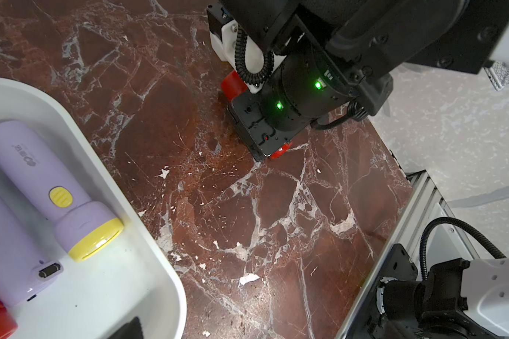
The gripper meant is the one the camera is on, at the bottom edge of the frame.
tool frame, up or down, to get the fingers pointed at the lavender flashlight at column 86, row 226 Down.
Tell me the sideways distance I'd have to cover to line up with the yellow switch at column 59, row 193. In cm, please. 16.7 cm left.
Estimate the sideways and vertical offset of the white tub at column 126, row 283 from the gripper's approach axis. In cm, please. 13.4 cm left / 9.8 cm down.
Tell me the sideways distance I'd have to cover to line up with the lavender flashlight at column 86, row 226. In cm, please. 14.5 cm left.
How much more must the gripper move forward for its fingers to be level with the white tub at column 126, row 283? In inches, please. 4.8 in.
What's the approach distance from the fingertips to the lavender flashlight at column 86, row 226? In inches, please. 4.4 in.
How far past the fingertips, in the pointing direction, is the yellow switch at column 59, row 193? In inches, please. 4.8 in.
